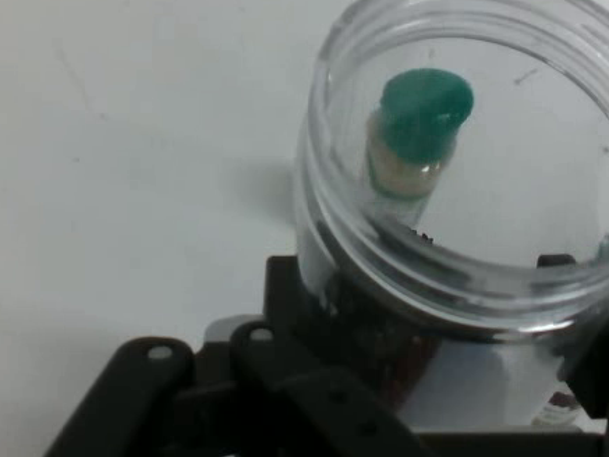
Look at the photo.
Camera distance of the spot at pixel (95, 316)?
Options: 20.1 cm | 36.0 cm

36.0 cm

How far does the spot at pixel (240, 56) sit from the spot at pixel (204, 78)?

2.6 cm

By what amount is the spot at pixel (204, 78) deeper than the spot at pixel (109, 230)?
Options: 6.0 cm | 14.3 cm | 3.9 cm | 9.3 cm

6.0 cm

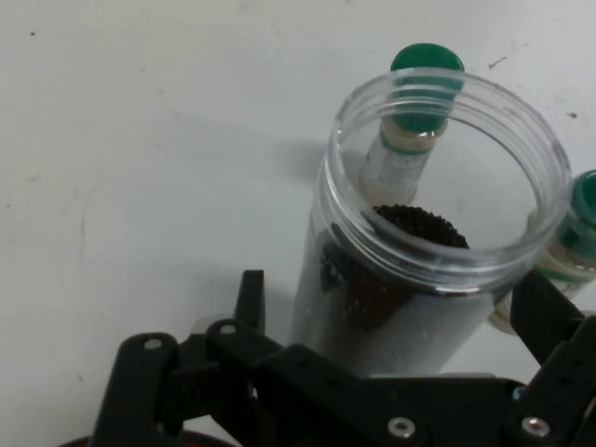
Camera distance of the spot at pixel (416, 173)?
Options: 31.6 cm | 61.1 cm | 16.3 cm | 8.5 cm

31.6 cm

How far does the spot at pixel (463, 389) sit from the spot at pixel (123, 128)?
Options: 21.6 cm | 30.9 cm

30.9 cm

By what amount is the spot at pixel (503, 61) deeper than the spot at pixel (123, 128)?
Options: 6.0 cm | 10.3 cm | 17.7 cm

6.0 cm

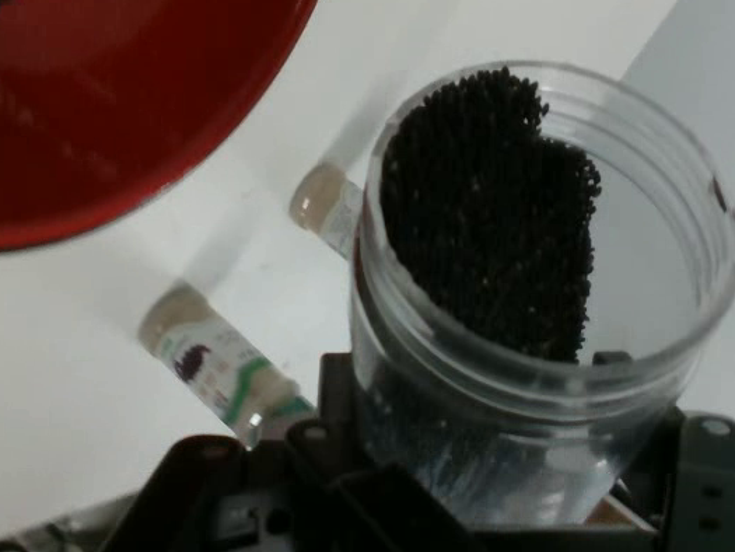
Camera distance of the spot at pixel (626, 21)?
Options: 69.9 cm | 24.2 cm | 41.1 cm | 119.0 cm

69.9 cm

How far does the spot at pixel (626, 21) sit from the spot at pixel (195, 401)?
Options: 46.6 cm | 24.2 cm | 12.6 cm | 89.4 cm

46.6 cm

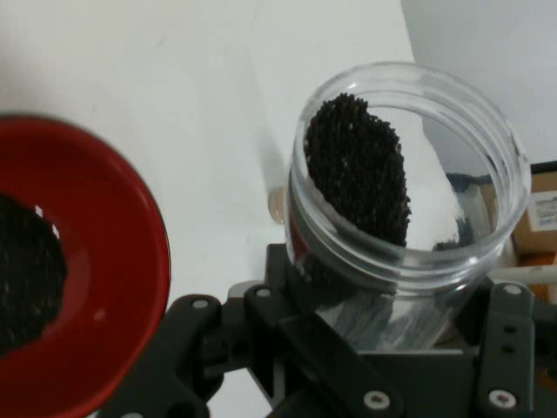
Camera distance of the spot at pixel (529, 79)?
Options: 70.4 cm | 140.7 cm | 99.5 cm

99.5 cm

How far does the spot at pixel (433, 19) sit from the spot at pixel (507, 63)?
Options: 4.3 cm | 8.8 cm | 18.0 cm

18.0 cm

